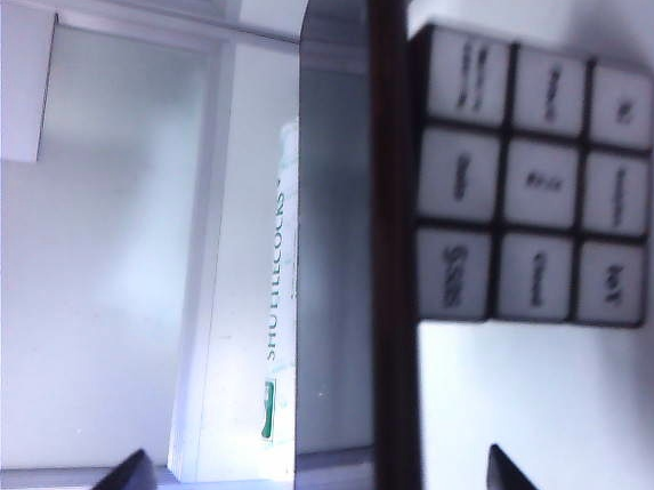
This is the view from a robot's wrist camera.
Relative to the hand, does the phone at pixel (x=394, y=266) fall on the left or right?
right
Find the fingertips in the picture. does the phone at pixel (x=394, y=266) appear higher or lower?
higher
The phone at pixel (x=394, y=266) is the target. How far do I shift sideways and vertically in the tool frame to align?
1.2 cm to the right; 3.4 cm up
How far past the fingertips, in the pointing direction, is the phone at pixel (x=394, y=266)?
1.1 cm
